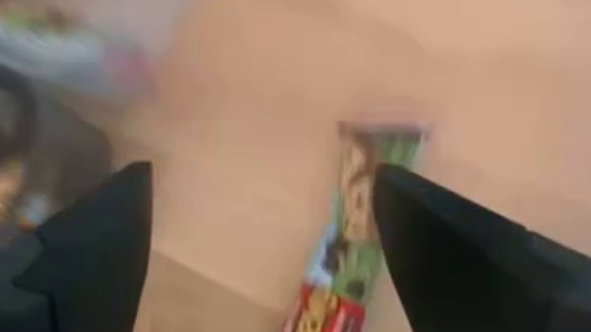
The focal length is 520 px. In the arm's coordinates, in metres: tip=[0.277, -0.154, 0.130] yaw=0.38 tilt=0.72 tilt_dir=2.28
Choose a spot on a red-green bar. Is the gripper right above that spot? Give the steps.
Red-green bar: at (332, 279)
Going straight down, the gripper lands at: (333, 230)
Gap right in the image ≈ -0.002 m
Gap up in the image ≈ -0.021 m
Image right, in the arm's axes = (cos(yaw), sin(yaw)) = (cos(0.38), sin(0.38)) = (0.929, 0.371)
Image up, in the arm's axes = (-sin(yaw), cos(yaw)) = (-0.371, 0.929)
Move = gap right * image right + gap up * image up = -0.002 * (0.929, 0.371) + (-0.021) * (-0.371, 0.929) = (0.006, -0.020) m
Goal = tip + move = (0.277, -0.154) + (0.006, -0.020) = (0.283, -0.174) m
Distance to move = sqrt(0.006^2 + (-0.020)^2) = 0.021 m
Lined up (within 0.02 m)? 0.021 >= 0.02, so no
